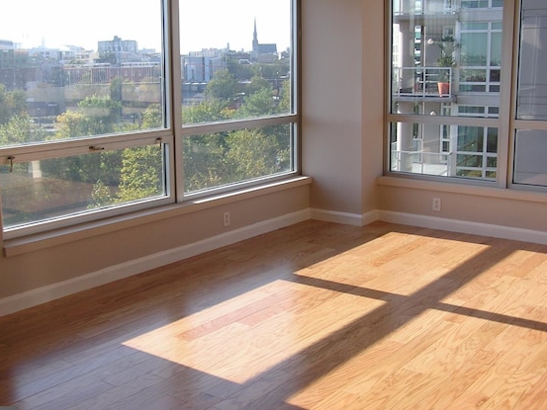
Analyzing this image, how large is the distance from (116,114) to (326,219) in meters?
2.25

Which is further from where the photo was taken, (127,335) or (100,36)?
(100,36)

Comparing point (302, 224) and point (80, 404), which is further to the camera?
point (302, 224)

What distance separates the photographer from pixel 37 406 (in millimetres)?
3053

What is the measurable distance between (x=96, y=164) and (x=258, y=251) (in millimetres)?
1398

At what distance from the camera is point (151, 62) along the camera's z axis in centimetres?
490

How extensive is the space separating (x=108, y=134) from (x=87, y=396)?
1988 millimetres

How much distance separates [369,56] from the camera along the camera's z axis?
5.93 m

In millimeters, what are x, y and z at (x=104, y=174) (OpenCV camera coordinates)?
(-1065, -193, 4676)

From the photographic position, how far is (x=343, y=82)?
598cm

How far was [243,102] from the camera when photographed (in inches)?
226

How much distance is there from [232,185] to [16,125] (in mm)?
1953

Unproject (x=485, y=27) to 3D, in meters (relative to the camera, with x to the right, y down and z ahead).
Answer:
(1.60, -1.35, 5.66)

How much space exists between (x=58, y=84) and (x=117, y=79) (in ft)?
1.47

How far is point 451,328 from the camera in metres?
3.91

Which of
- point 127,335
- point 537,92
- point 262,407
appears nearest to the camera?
point 262,407

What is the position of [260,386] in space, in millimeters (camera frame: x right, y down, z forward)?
(-56, 787, 3237)

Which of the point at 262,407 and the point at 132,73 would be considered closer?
the point at 262,407

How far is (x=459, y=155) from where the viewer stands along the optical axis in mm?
5960

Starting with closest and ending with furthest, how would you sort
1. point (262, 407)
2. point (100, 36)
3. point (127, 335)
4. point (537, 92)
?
point (262, 407) < point (127, 335) < point (100, 36) < point (537, 92)

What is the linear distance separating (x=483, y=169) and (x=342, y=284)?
6.17 ft

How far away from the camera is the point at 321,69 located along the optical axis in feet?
19.9

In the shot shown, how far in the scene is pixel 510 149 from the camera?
223 inches
